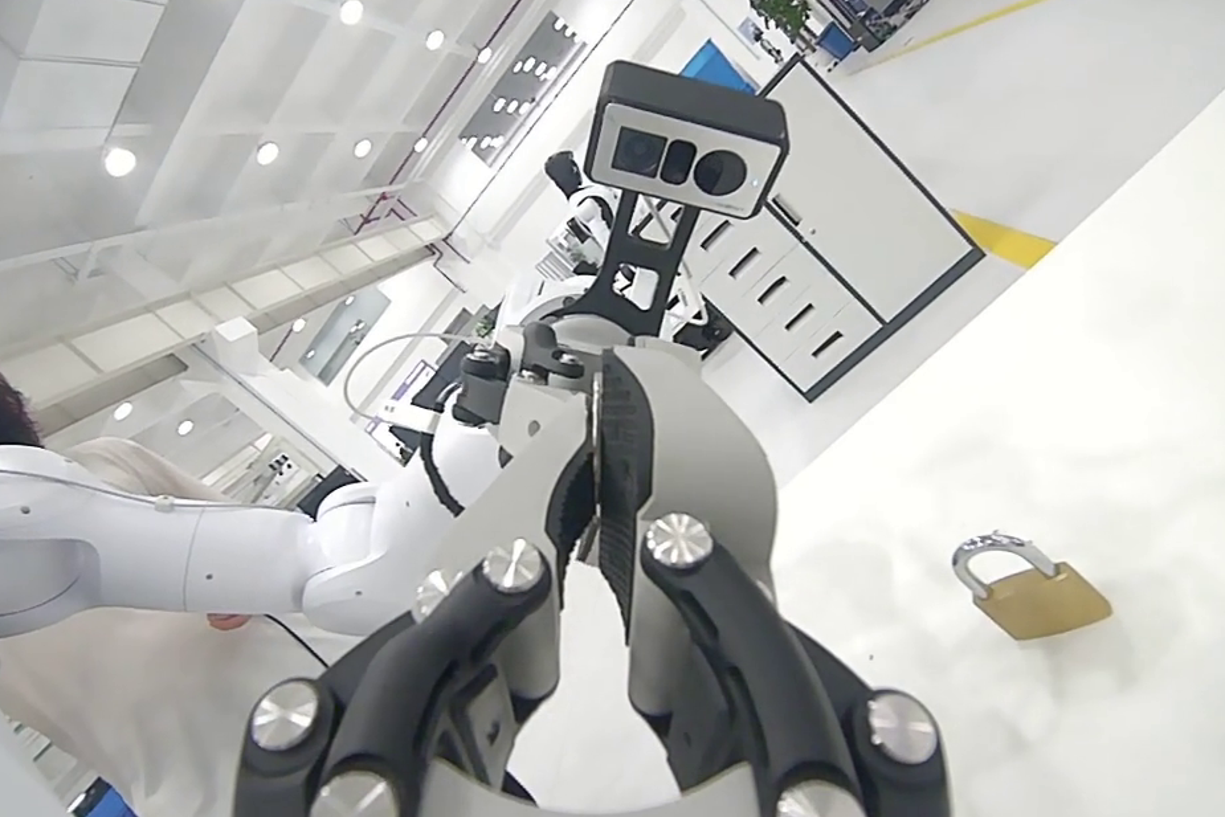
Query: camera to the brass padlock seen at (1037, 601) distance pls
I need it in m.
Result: 0.267 m.
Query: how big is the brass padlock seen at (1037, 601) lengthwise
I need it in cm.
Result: 5.6 cm.
